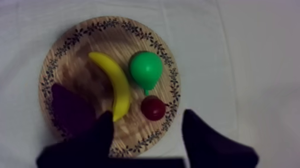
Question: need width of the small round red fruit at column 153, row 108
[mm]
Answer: 53 millimeters.

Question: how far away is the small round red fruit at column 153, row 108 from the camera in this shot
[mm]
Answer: 343 millimeters.

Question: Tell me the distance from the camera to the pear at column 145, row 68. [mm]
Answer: 324 millimeters.

